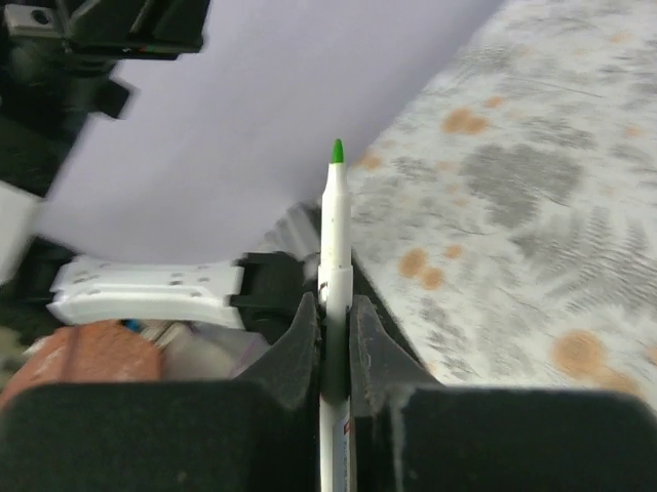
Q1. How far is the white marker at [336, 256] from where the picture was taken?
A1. about 125 mm

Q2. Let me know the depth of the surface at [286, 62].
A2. about 665 mm

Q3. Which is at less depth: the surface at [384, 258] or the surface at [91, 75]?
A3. the surface at [91, 75]

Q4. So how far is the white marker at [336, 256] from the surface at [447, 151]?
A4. about 503 mm

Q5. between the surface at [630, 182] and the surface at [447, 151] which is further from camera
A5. the surface at [447, 151]

